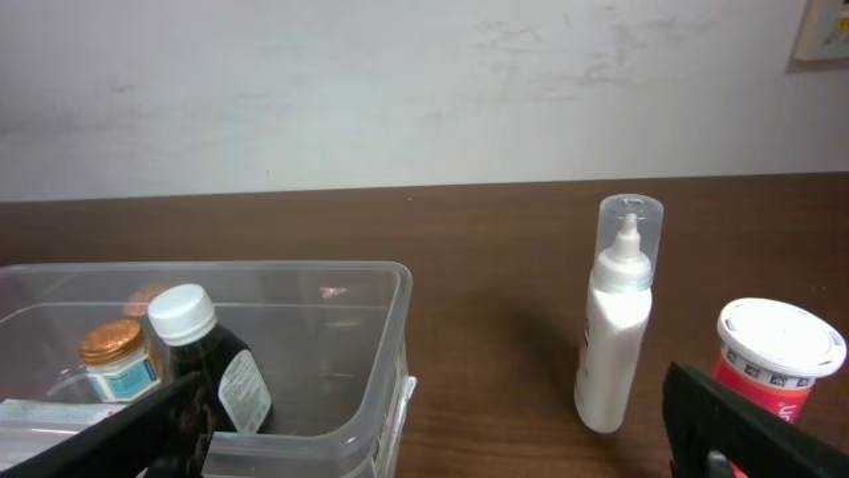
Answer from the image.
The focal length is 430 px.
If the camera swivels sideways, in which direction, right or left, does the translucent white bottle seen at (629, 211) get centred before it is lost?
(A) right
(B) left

A

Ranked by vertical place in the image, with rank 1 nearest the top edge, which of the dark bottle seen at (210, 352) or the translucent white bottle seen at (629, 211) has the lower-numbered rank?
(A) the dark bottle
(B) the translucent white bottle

B

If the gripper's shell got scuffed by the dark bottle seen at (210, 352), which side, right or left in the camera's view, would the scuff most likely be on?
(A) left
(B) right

A

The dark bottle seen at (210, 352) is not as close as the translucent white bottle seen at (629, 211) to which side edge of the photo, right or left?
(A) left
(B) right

B

